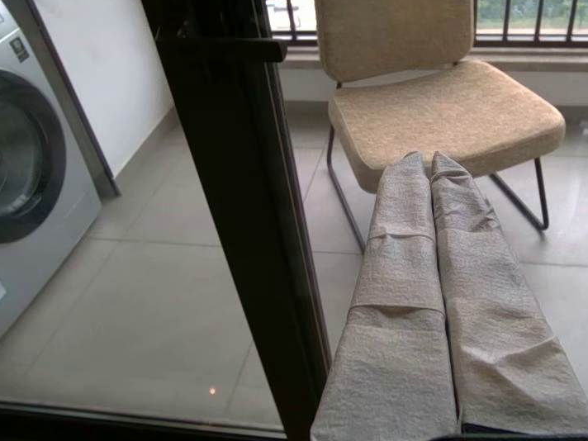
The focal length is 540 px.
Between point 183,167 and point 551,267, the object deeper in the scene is point 183,167.
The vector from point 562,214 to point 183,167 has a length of 1.36 m.
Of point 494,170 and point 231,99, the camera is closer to point 231,99.
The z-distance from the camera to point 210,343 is 1.52 m.
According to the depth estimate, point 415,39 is 1.63 m from the camera.
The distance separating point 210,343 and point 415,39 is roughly 1.09 m.
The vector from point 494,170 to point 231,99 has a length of 0.98 m.
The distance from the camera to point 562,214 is 1.61 m.
